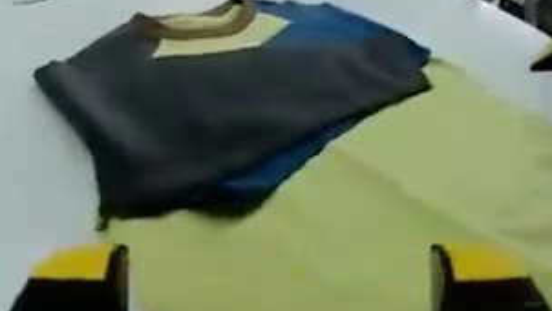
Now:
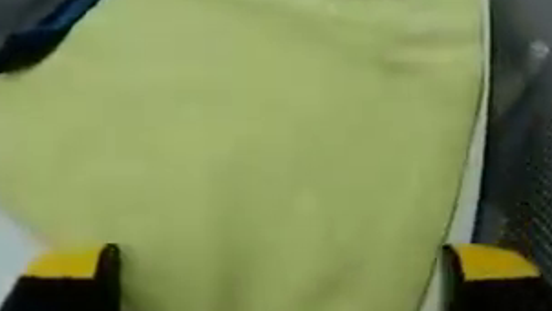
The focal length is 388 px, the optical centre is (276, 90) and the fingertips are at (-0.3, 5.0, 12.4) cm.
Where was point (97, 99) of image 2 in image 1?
[307, 293]
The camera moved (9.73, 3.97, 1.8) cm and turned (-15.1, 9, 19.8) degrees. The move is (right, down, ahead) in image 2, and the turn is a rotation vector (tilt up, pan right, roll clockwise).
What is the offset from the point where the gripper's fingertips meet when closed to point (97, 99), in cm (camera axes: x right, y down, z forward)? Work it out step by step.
In image 1: (307, 293)
Lens distortion: too large to triangulate
Estimated depth: about 16.9 cm
Right of the camera: about -8.4 cm
Down from the camera: about 0.5 cm
From the fingertips = (right, down, depth) - fingertips = (-8.4, 0.5, 16.9) - (-0.3, 5.0, 12.4) = (-8.1, -4.5, 4.5) cm
Between the fingers? no
